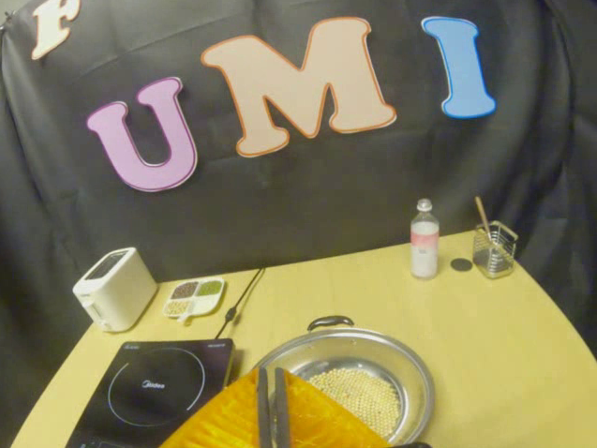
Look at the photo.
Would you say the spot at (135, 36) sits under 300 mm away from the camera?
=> No
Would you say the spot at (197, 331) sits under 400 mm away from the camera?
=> No
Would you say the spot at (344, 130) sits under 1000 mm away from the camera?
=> Yes
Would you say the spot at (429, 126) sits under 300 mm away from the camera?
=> No
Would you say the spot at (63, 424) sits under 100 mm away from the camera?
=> No
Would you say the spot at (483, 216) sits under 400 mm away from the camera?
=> No
